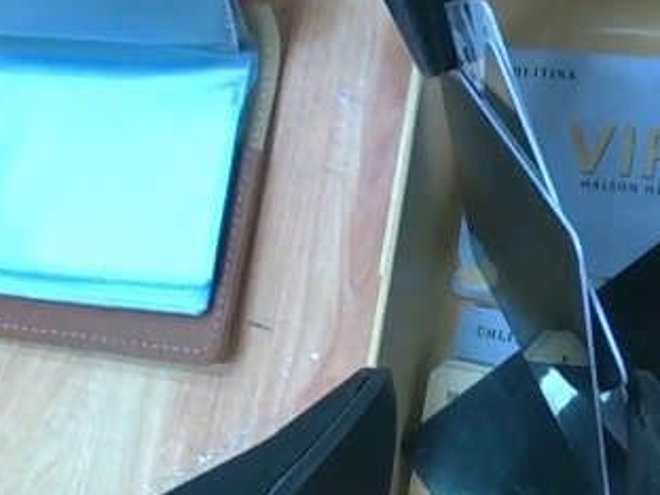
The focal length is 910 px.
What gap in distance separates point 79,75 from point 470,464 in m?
0.150

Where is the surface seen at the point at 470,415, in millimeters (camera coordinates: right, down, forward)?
(32, 38, 206)

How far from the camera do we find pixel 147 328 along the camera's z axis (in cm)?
24.9

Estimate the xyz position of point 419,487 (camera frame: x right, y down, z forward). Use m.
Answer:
(0.021, 0.055, 0.209)

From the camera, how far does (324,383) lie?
0.780 ft

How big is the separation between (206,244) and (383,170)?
1.92 inches

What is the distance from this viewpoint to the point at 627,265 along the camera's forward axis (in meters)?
0.200

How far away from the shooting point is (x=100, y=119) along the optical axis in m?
0.262

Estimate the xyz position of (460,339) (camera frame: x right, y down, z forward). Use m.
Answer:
(0.031, 0.022, 0.217)

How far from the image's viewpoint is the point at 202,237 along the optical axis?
245mm

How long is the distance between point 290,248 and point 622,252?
89 mm

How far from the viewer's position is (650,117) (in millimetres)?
204

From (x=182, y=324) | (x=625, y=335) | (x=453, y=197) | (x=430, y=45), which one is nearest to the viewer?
(x=430, y=45)

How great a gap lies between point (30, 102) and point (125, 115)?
0.029 m

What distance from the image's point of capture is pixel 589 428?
0.193m

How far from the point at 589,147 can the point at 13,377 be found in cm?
16.6

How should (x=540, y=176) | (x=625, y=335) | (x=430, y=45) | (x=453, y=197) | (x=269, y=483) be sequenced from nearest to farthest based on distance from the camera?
(x=269, y=483), (x=540, y=176), (x=430, y=45), (x=625, y=335), (x=453, y=197)

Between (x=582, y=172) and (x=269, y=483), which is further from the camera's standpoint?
(x=582, y=172)

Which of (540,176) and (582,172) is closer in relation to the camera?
(540,176)

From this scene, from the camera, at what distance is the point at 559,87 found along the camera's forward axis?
0.698 ft

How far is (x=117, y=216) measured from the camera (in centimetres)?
25.5

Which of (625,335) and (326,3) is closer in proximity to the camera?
(625,335)

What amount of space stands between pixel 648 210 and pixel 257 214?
0.104 metres
